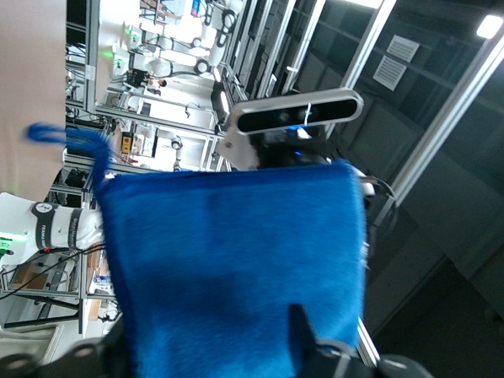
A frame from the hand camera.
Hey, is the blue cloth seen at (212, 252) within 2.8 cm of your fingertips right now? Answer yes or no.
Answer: No
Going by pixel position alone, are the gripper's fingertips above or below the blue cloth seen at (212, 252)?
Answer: Below
